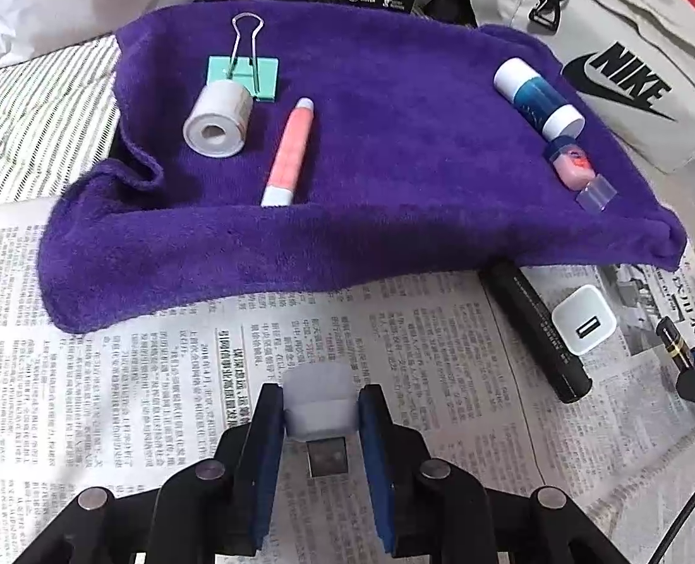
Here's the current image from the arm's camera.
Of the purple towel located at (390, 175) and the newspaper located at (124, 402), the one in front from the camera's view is the newspaper.
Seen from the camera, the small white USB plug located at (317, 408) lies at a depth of 10.8 centimeters.
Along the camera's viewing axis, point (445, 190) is 20.0 centimeters out.
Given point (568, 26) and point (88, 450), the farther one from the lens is point (568, 26).
